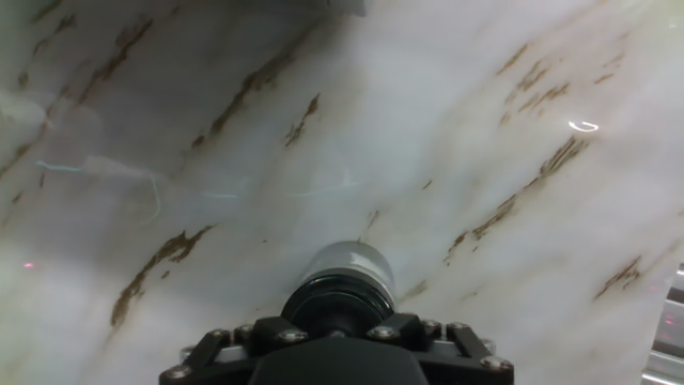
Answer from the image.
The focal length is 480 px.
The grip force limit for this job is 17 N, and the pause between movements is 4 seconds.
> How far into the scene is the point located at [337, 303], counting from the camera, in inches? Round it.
Around 10 inches.
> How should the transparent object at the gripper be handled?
Gently, avoiding knocks and excessive force.
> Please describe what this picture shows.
A black gripper at the bottom edge holds or hovers behind a clear, rounded object with a black section, above a glossy white marble-patterned surface with brown veins.
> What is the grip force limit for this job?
The grip force limit for this job is 17 N.
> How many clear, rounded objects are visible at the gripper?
There is one clear, rounded object at the gripper.
